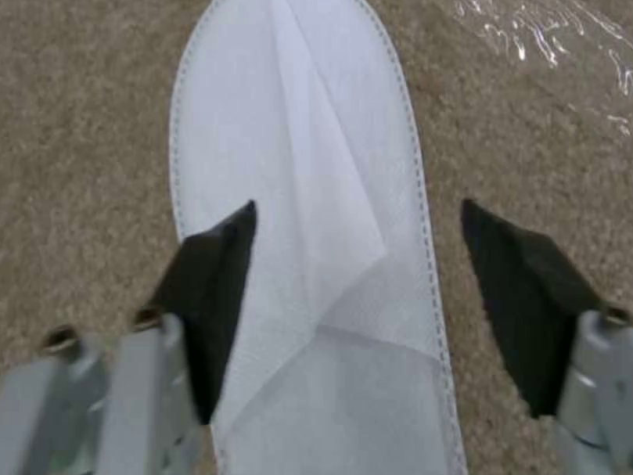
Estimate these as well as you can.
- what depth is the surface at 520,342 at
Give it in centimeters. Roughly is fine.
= 9
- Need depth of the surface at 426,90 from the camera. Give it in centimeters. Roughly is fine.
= 17
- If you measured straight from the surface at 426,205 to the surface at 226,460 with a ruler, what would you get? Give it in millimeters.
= 110
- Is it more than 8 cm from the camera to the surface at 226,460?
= yes
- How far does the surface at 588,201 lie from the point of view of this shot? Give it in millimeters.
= 156
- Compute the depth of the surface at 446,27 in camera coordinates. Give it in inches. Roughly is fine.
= 7
